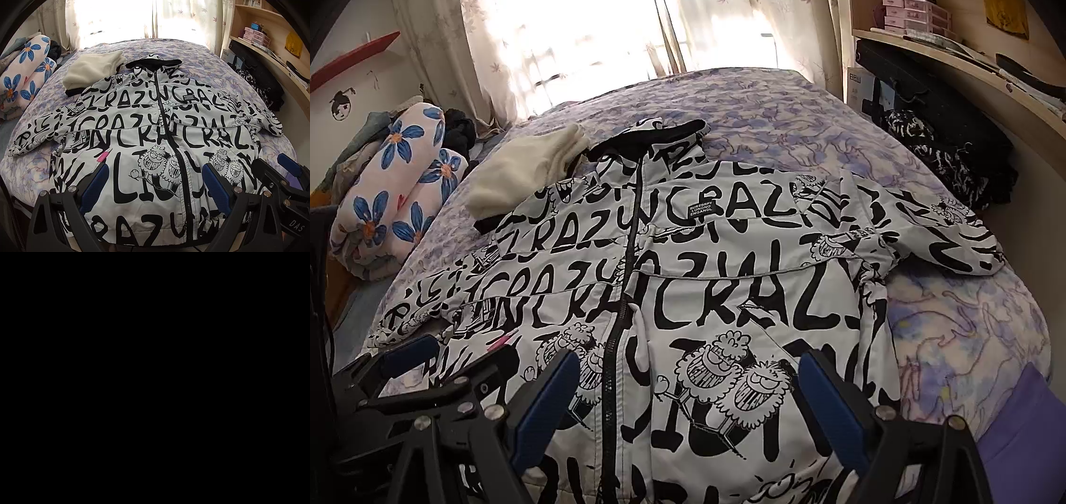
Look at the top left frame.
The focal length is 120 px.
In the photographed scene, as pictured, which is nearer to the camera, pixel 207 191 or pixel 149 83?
pixel 207 191

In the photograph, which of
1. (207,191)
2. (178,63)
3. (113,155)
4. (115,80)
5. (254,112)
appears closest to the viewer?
(207,191)

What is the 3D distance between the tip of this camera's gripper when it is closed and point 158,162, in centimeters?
11.0

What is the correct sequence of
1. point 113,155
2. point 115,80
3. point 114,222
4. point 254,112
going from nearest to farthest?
point 114,222, point 113,155, point 254,112, point 115,80

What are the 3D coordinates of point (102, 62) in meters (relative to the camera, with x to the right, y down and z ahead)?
(-0.259, -0.349, 0.487)

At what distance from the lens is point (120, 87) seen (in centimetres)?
46.1

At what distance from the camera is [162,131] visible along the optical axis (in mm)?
336

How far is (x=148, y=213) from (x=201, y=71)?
0.71m

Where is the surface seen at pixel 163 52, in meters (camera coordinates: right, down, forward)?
(0.066, -0.582, 0.742)

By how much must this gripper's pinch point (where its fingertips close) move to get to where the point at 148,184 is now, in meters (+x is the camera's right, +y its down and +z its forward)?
(-0.011, 0.066, 0.080)

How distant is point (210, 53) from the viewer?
794 mm

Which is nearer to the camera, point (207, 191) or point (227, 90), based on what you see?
point (207, 191)

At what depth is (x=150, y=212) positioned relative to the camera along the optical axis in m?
0.18

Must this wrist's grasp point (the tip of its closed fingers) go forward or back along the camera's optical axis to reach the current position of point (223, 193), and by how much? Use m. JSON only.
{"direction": "back", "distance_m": 0.063}

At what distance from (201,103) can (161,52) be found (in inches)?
23.84

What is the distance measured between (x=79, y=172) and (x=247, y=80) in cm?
128.4

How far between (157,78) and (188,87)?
0.479 feet

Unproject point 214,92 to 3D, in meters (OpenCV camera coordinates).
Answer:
(0.275, -0.178, 0.472)

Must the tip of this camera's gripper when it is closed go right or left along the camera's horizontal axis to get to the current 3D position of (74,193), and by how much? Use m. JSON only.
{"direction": "left", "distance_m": 0.055}

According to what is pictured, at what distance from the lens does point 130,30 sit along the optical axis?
3.337 feet

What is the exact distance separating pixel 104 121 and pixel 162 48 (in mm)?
845

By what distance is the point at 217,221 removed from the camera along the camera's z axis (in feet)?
0.55

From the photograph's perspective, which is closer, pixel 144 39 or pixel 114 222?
pixel 114 222

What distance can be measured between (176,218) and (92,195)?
0.18 metres

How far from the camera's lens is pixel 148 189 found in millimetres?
205

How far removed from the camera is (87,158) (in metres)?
0.25

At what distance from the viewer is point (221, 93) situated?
46.5 cm
